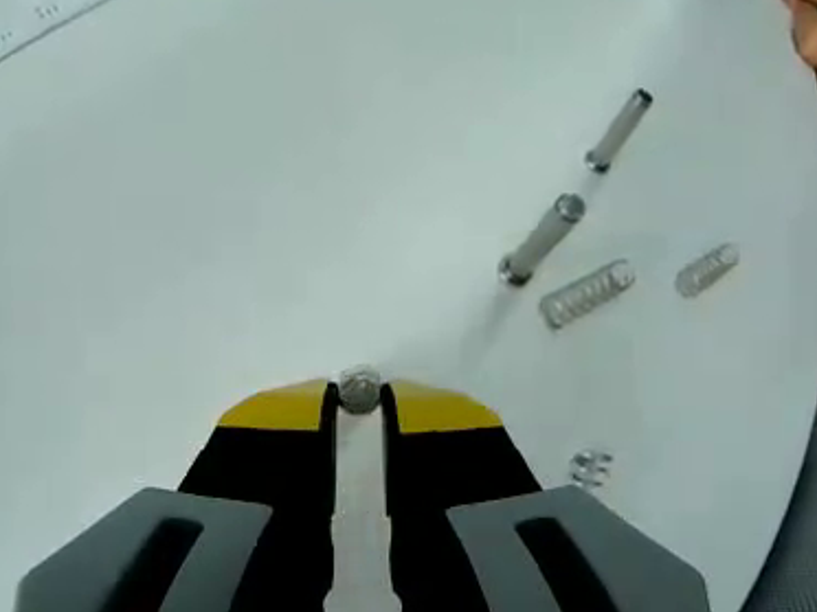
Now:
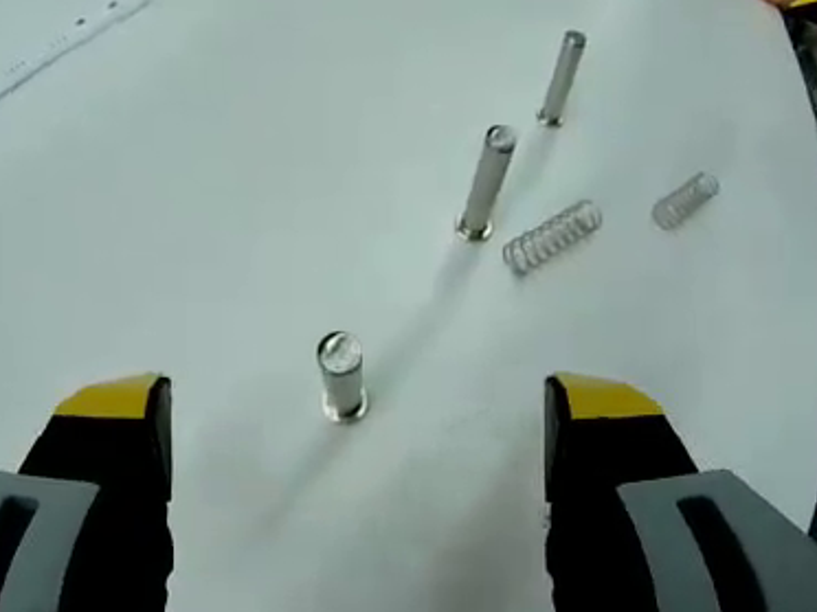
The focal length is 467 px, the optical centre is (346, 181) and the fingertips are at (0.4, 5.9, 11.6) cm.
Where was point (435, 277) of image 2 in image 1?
[473, 316]
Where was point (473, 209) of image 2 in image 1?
[521, 256]
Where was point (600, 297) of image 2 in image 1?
[618, 358]
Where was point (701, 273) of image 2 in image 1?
[707, 347]
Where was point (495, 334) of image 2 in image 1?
[517, 382]
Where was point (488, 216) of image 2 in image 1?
[535, 266]
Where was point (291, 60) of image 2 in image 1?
[345, 53]
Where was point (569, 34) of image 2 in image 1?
[638, 92]
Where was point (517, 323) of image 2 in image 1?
[540, 374]
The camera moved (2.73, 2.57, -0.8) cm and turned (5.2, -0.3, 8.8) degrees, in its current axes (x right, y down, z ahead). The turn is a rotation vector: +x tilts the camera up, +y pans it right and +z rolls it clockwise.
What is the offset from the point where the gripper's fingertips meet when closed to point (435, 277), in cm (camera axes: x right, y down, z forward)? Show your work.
In image 1: (473, 316)
Lens distortion: too large to triangulate
Depth by eye ≈ 18.9 cm
Right of the camera ≈ 3.7 cm
Down from the camera ≈ 4.0 cm
Offset = (right, down, depth) - fingertips = (3.7, 4.0, 18.9) - (0.4, 5.9, 11.6) = (3.3, -1.9, 7.3) cm
If I closed now, would that point be between the fingertips? no
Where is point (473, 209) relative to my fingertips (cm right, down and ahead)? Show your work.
In image 1: (521, 256)
Lens distortion: too large to triangulate
Depth by eye ≈ 18.8 cm
Right of the camera ≈ 5.3 cm
Down from the camera ≈ 1.2 cm
Offset = (right, down, depth) - fingertips = (5.3, 1.2, 18.8) - (0.4, 5.9, 11.6) = (4.9, -4.7, 7.2) cm
If I closed now, would that point be between the fingertips? no
